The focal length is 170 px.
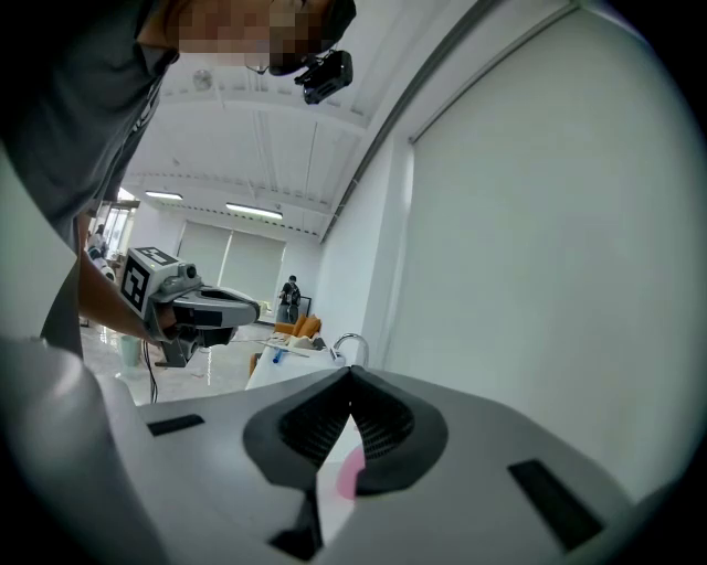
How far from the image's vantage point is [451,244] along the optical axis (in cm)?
65.0

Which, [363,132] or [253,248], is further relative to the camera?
[253,248]

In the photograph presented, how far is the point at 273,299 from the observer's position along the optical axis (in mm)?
4288

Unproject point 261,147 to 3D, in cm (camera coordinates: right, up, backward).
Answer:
(-116.5, 171.6, -161.5)

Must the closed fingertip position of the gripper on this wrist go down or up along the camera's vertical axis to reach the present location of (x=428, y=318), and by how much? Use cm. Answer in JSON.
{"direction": "down", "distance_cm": 10.7}

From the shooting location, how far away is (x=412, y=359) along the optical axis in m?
0.718

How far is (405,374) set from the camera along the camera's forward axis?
72.8cm

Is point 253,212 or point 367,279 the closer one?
point 367,279

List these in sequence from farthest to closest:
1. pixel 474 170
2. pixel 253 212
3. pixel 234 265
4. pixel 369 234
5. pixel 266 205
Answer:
pixel 234 265 > pixel 266 205 > pixel 253 212 > pixel 369 234 > pixel 474 170

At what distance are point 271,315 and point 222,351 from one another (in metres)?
2.012

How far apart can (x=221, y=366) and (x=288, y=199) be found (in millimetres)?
2929

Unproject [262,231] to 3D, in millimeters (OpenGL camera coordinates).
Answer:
(-2513, 1418, -4191)

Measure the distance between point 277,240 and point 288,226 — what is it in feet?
1.585

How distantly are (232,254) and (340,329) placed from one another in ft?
14.496

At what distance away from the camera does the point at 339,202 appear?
2404mm

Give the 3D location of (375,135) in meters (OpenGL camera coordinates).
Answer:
(0.193, 1.300, -1.186)

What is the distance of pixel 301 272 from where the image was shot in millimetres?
4442

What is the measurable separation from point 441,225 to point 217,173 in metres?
3.482

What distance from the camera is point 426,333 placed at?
26.79 inches

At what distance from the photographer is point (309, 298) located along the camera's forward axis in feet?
14.451

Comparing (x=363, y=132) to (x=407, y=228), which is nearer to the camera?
(x=407, y=228)

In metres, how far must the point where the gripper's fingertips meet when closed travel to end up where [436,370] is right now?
0.644

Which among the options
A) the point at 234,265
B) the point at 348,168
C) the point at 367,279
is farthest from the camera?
the point at 234,265

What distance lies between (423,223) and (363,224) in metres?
0.556

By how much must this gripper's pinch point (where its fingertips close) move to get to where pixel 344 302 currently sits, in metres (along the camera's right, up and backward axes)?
(-0.066, -0.115, -1.239)

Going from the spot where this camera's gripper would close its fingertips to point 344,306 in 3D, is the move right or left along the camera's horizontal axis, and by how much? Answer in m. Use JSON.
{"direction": "left", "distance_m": 0.065}

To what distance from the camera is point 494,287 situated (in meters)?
0.438
